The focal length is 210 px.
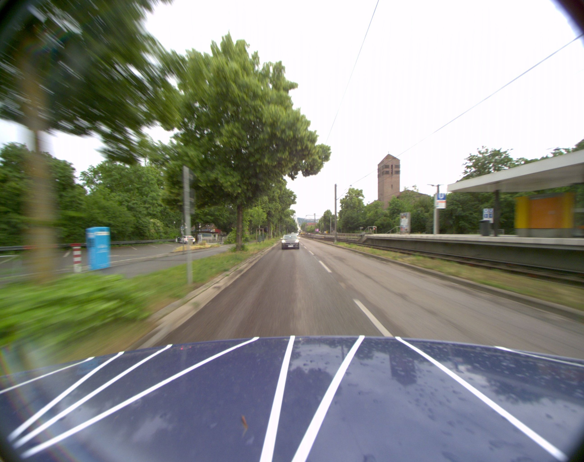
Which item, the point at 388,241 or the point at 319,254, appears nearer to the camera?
the point at 319,254

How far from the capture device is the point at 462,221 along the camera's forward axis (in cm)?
3422

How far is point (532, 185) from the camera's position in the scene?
31.7 feet

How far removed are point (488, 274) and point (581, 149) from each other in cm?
5558

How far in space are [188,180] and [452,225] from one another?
45223mm

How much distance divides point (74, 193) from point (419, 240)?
31.3 m

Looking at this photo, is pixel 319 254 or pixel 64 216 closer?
pixel 319 254

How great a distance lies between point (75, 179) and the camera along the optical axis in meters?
19.2

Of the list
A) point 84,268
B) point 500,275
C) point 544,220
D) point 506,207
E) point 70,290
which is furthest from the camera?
point 506,207

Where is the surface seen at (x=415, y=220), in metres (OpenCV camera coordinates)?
(27.19, -2.77, 45.64)

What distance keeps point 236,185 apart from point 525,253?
1331 cm

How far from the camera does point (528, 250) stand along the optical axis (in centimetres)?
802

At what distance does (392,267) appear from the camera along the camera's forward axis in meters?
9.23

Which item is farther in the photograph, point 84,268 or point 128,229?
point 128,229

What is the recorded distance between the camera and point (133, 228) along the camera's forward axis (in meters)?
28.8

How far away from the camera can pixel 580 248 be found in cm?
652

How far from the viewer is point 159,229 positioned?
34843 mm

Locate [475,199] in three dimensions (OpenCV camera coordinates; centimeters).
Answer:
(3186, -596, 3592)

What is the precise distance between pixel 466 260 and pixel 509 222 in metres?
31.9

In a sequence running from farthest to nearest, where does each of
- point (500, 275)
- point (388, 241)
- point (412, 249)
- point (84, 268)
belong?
1. point (388, 241)
2. point (412, 249)
3. point (84, 268)
4. point (500, 275)

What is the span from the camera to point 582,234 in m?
8.24

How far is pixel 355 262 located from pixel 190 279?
812cm

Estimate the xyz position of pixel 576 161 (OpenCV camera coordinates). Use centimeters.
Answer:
(933, -234, 675)
